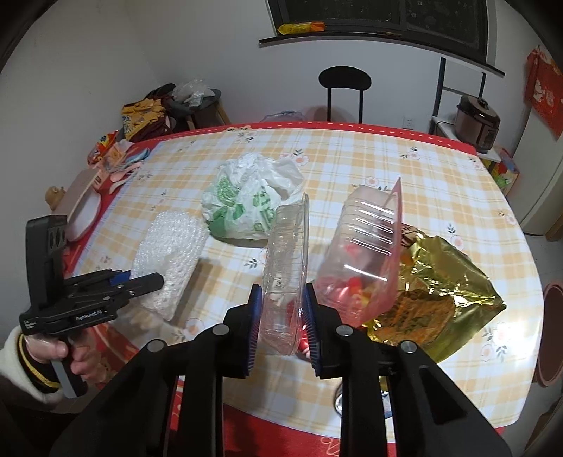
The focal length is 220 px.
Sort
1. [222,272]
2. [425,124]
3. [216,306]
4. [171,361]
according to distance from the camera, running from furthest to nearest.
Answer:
[425,124]
[222,272]
[216,306]
[171,361]

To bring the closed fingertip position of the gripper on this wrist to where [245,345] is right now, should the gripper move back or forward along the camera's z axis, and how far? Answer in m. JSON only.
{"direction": "back", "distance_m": 0.057}

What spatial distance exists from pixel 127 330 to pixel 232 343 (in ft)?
1.265

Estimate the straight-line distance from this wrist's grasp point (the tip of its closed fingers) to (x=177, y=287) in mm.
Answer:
133

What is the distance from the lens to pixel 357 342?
0.223 ft

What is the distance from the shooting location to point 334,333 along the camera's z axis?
0.249ft

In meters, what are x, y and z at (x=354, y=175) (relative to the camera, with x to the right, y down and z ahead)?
(0.144, -0.113, 0.391)

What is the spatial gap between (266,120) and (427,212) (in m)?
1.200

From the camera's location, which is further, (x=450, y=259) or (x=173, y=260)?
(x=173, y=260)

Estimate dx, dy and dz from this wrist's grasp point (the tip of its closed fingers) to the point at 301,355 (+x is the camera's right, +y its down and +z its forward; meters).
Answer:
(0.026, 0.118, 0.114)

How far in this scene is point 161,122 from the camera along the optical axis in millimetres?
865

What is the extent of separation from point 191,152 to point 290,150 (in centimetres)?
30.5

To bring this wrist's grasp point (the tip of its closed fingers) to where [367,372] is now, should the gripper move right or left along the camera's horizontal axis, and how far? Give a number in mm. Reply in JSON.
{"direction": "right", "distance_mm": 26}

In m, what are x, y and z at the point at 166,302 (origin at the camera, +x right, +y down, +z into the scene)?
(-0.121, 0.073, 0.200)

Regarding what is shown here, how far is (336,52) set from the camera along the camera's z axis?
0.833 m

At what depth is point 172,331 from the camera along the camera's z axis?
0.292 metres

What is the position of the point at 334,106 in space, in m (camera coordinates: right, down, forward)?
(0.339, -0.789, 1.144)

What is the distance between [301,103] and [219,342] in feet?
4.576

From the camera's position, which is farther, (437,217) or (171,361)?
(437,217)

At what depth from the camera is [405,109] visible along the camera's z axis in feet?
3.390

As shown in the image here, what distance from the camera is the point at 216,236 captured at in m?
0.361

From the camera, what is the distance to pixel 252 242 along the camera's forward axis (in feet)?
1.162

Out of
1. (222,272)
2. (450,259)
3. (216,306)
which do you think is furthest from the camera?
(222,272)

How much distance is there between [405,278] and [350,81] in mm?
962

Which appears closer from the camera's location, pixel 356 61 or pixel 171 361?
pixel 171 361

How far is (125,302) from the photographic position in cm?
15.6

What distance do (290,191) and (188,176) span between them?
0.299m
